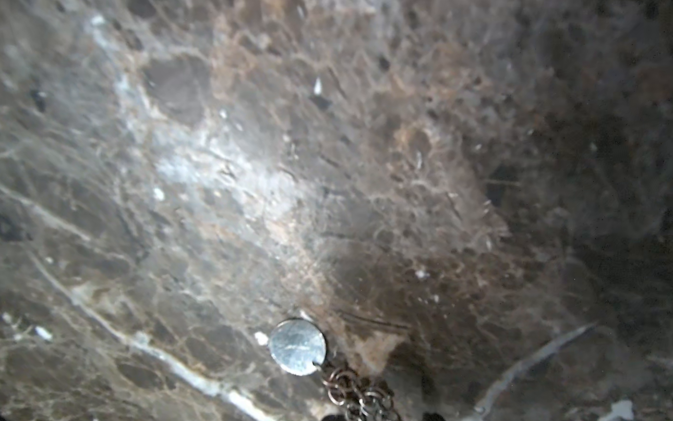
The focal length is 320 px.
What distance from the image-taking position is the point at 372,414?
0.331 feet

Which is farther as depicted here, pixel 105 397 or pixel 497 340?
pixel 105 397

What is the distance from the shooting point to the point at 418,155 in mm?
82

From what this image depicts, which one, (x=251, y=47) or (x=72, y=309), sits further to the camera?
(x=72, y=309)

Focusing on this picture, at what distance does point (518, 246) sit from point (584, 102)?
36 millimetres

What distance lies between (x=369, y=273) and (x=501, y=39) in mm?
63

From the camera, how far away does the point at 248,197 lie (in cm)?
9.2

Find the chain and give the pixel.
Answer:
(373, 409)

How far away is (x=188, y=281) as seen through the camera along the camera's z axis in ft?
0.333

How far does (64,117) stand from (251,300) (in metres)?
0.065

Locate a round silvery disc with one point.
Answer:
(298, 347)

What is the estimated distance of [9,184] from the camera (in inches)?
4.10

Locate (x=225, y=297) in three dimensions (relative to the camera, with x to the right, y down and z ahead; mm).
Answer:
(-33, 25, 101)

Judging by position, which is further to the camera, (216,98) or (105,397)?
(105,397)

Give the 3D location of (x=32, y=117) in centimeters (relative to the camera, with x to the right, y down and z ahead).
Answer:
(-7.8, -2.2, 9.8)

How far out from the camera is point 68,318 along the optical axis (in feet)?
0.367

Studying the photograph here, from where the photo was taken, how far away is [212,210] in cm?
9.5

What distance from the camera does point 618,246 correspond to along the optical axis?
0.077 meters
